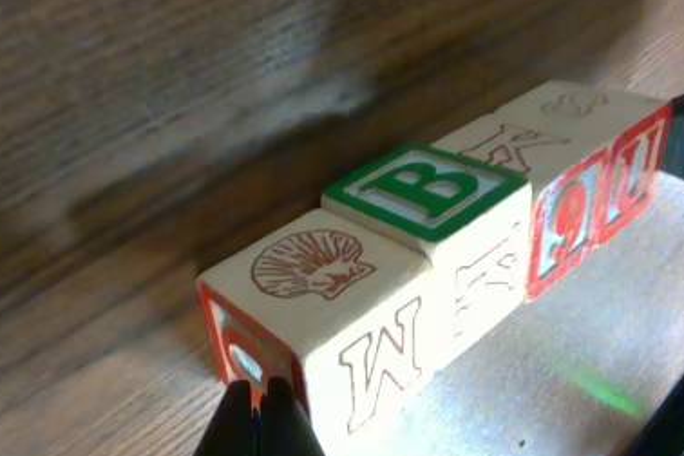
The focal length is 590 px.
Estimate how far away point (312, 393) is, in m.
0.090
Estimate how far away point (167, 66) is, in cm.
9.2
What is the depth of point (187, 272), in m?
0.107
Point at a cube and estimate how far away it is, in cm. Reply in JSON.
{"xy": [324, 306], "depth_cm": 9.4}
